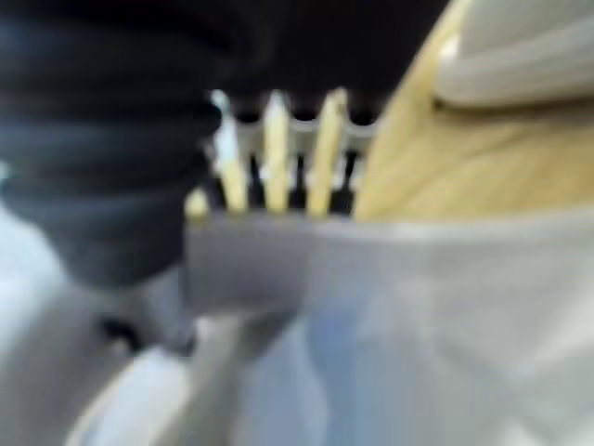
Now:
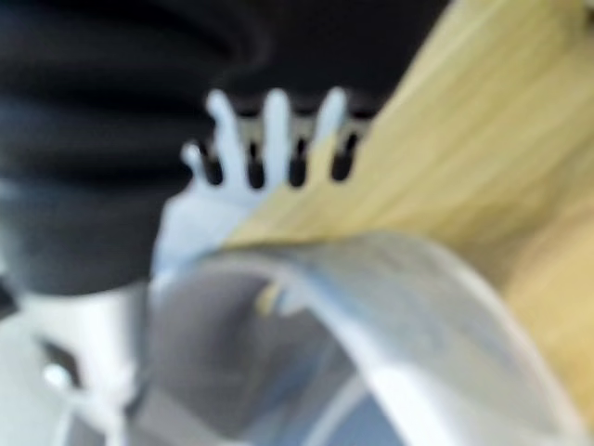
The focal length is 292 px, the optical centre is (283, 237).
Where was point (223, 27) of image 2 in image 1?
on the gripper
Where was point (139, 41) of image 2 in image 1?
on the gripper
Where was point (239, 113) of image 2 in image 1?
on the gripper
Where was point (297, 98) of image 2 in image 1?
on the gripper
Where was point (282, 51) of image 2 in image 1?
on the gripper
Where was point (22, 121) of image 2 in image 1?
on the gripper
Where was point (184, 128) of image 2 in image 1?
on the gripper
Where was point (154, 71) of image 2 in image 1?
on the gripper
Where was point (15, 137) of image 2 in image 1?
on the gripper
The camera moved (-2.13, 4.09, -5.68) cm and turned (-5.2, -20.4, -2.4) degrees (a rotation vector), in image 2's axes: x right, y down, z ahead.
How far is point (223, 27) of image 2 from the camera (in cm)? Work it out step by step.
Same point in image 1: it moves with the camera, so can't triangulate
Estimated depth ≈ 5.2 cm
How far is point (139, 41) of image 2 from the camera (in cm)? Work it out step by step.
Same point in image 1: it moves with the camera, so can't triangulate
Estimated depth ≈ 4.7 cm
